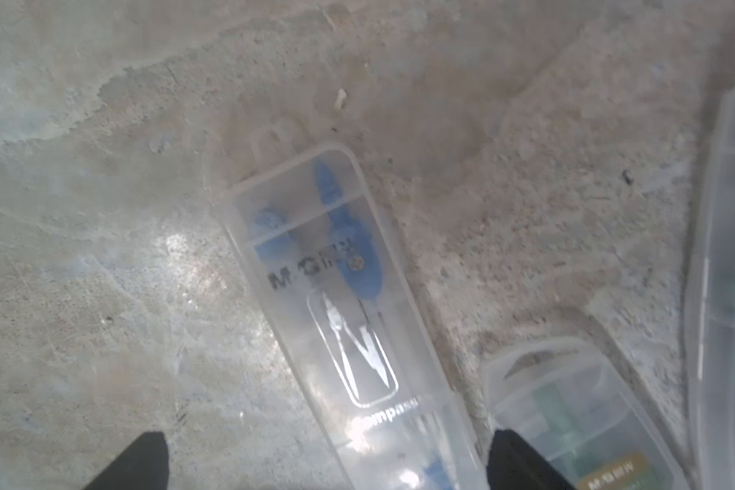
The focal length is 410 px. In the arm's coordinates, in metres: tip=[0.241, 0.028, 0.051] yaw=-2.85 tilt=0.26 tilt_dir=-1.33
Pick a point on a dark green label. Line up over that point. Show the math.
Dark green label: at (621, 487)
Where the gripper would land: (330, 347)
Offset right in the image ~ 0.091 m
Offset up in the image ~ -0.037 m
Image right, in the arm's axes = (cos(yaw), sin(yaw)) = (cos(-2.85), sin(-2.85)) = (-0.958, -0.287)
Image up, in the arm's axes = (-sin(yaw), cos(yaw)) = (0.287, -0.958)
Move = offset right * image right + offset up * image up = 0.091 * (-0.958, -0.287) + (-0.037) * (0.287, -0.958) = (-0.098, 0.009) m
Goal = tip + move = (0.241, 0.028) + (-0.098, 0.009) = (0.143, 0.037) m
Distance to move = sqrt((-0.098)**2 + 0.009**2) = 0.098 m
Lined up before moving (within 0.02 m)? 0.098 >= 0.02, so no
